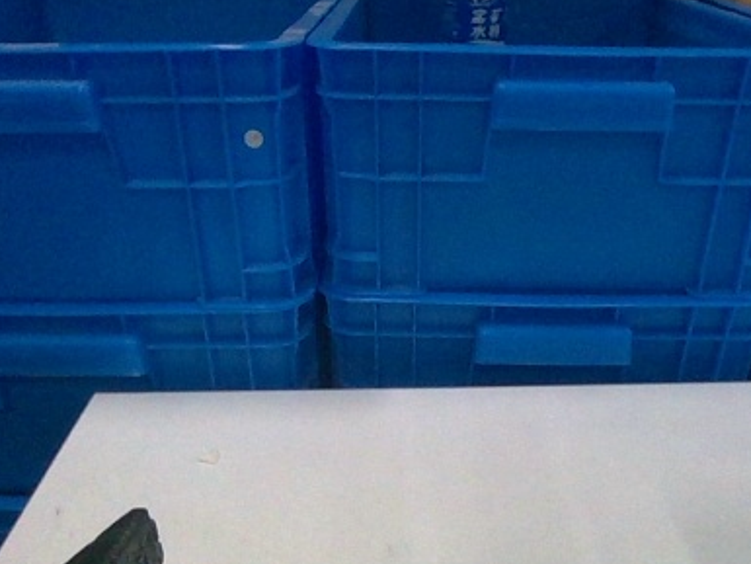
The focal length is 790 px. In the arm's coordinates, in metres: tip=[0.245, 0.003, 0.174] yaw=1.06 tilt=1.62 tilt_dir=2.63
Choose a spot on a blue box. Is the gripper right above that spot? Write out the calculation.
Blue box: pixel (611, 153)
Going straight down, the gripper lands: below the image
Error right in the image ≈ 0.108 m
Error up in the image ≈ 0.402 m
Image right, in the arm's axes = (cos(yaw), sin(yaw)) = (cos(1.06), sin(1.06)) = (0.489, 0.872)
Image up, in the arm's axes = (-sin(yaw), cos(yaw)) = (-0.872, 0.489)
Move = error right · image right + error up · image up = 0.108 · (0.489, 0.872) + 0.402 · (-0.872, 0.489) = (-0.298, 0.291) m
Goal = tip + move = (0.245, 0.003) + (-0.298, 0.291) = (-0.053, 0.294) m
Length of the move = √((-0.298)² + 0.291²) = 0.417 m
Lined up (within 0.02 m)? 0.417 ≥ 0.02, so no
